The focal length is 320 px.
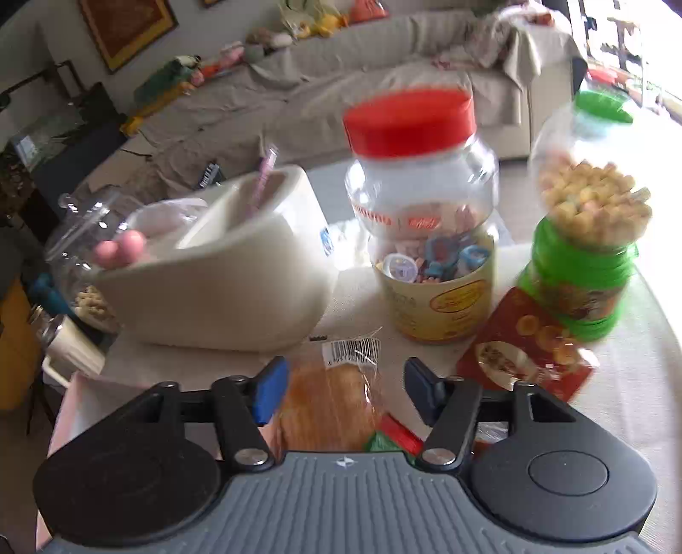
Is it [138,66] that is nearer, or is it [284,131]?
[284,131]

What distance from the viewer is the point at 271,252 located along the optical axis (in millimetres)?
187

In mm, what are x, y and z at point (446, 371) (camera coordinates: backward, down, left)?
(-190, 52, -63)

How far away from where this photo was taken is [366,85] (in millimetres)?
1105

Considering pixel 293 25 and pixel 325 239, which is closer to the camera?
pixel 325 239

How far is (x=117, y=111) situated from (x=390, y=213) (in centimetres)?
266.3

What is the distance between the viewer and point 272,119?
1.212 m

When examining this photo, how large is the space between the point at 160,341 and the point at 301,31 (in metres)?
1.777

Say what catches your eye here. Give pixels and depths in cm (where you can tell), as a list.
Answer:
- clear-wrapped orange bread packet [328, 409]
- white tilted bin [230, 273]: 18.3 cm
- sofa [341, 64]: 139.6 cm
- red biscuit box [524, 345]: 16.6 cm
- glass jar [81, 239]

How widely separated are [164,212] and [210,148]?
1.272 metres

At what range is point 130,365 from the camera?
27.6 centimetres

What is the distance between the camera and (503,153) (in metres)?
1.154

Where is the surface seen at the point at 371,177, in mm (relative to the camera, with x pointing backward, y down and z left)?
(-148, -54, -13)

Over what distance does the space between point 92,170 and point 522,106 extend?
240.4 cm

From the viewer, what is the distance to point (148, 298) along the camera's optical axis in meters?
0.204

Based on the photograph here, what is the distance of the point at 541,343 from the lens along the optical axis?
0.536 ft

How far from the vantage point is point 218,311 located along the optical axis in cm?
20.1

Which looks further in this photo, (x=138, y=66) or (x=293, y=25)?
(x=138, y=66)
